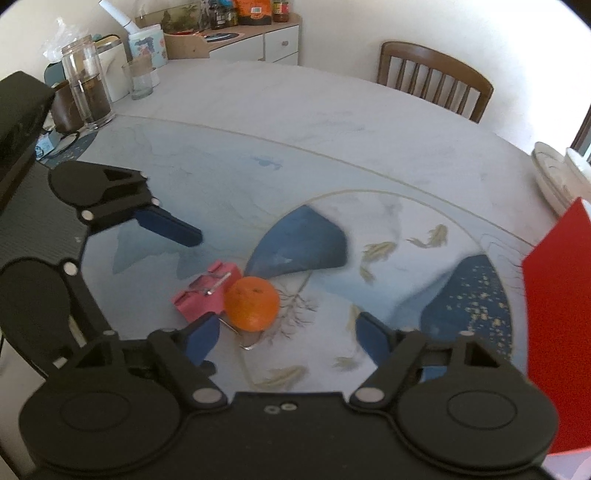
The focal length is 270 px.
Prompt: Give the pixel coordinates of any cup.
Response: 96,85

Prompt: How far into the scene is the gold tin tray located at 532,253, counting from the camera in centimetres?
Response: no gold tin tray in this image

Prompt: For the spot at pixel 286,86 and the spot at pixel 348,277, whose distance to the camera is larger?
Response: the spot at pixel 286,86

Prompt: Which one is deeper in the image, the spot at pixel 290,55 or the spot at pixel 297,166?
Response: the spot at pixel 290,55

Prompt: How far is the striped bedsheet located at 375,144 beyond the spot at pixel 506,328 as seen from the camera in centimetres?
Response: no striped bedsheet in this image

